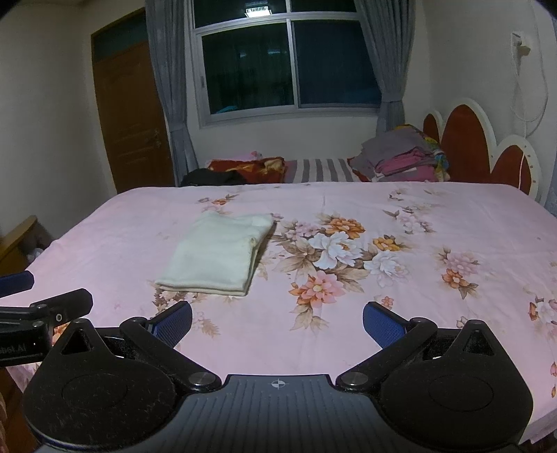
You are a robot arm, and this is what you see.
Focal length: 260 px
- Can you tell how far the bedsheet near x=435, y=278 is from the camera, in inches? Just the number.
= 16.6
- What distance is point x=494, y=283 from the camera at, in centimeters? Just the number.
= 37.4
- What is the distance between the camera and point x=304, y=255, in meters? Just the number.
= 0.528
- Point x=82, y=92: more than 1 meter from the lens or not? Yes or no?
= yes
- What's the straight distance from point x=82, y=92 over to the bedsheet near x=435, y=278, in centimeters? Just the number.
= 316.3
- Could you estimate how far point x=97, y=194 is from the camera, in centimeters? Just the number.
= 228.9
